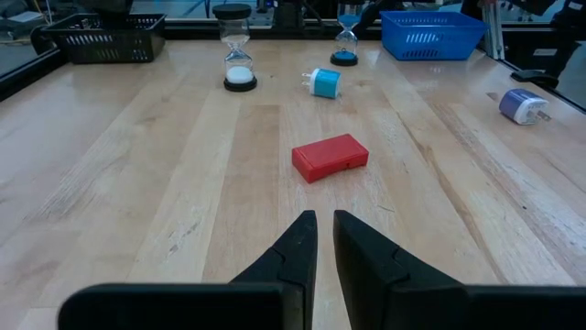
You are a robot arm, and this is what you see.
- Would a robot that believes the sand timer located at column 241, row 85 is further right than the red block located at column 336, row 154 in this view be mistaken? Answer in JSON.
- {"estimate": "yes"}
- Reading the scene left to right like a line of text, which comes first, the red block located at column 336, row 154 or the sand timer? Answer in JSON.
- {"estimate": "the sand timer"}
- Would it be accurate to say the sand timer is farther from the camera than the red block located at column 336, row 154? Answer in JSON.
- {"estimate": "yes"}
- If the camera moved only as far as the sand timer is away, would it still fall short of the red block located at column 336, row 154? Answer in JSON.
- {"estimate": "no"}
